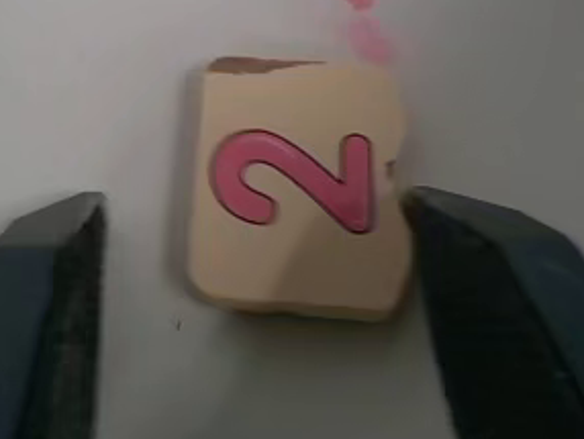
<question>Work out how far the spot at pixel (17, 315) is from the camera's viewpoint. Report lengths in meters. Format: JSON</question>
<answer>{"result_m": 0.067}</answer>
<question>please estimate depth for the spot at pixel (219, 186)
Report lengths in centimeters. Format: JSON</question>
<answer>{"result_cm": 10.5}</answer>
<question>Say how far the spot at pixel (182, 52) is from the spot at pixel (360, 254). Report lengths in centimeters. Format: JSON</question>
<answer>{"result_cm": 3.9}</answer>
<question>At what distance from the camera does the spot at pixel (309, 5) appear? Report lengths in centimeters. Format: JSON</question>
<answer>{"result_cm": 12.2}</answer>
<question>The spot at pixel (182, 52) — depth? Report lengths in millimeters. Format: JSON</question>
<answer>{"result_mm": 115}</answer>
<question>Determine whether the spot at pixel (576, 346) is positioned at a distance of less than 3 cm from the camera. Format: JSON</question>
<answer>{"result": false}</answer>
